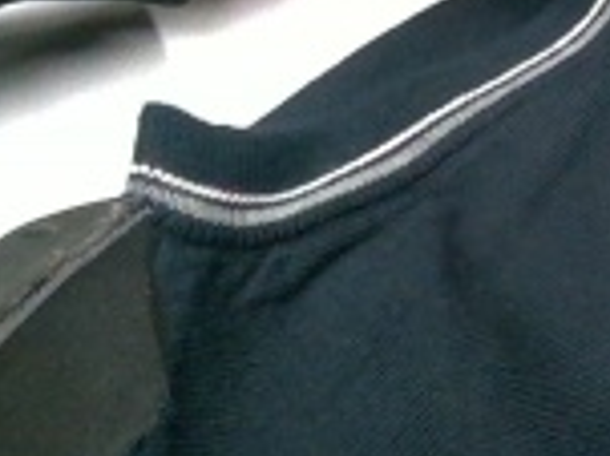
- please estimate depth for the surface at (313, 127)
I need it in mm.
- 221mm
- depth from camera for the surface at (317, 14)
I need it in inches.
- 11.1in
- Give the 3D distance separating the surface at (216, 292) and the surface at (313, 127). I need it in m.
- 0.053m
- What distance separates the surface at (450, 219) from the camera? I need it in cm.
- 20.0cm
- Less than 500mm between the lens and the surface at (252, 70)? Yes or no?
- Yes
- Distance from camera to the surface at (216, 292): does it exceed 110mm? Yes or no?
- Yes
